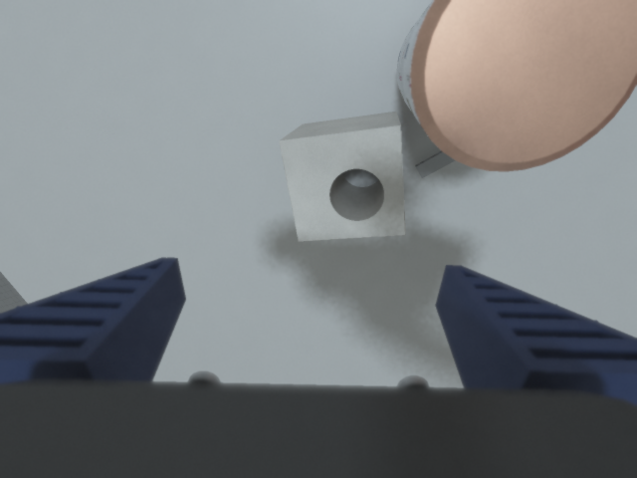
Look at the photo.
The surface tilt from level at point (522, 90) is 0°.
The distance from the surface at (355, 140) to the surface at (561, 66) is 3.6 in.
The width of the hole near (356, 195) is 1.2 in.
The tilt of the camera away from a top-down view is 28°.
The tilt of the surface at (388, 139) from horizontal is 0°.
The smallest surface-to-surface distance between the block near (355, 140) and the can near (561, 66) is 0.3 in.
